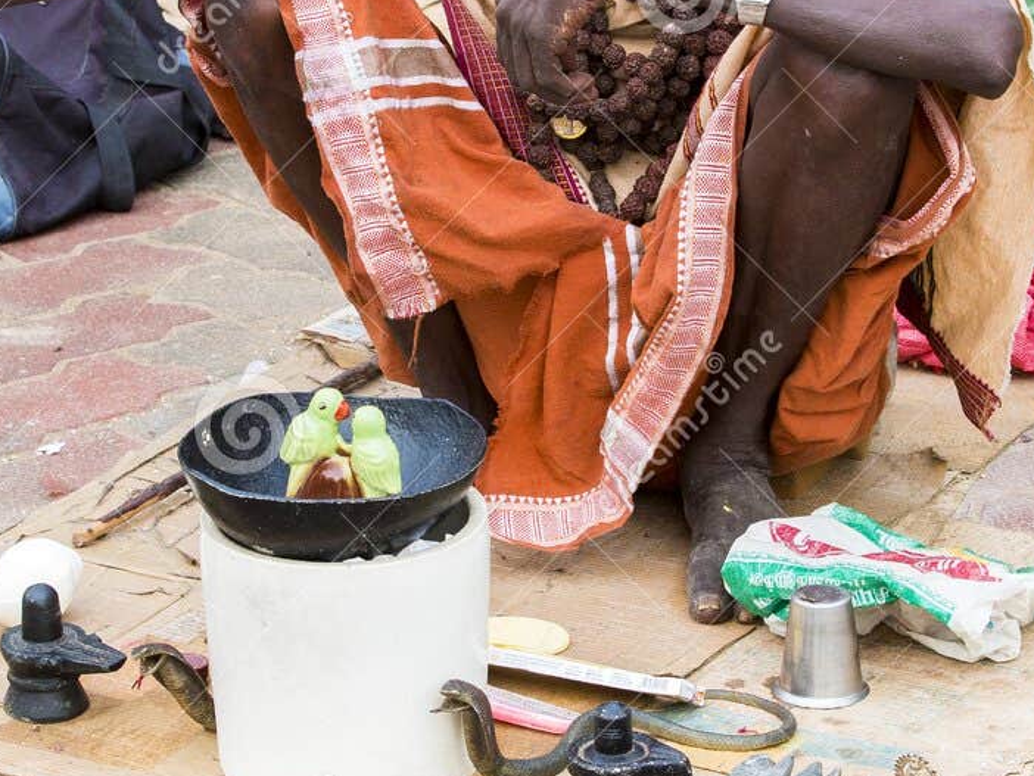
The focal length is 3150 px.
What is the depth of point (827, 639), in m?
3.81
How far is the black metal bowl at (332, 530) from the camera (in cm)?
361.1
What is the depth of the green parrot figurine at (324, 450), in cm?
353.3
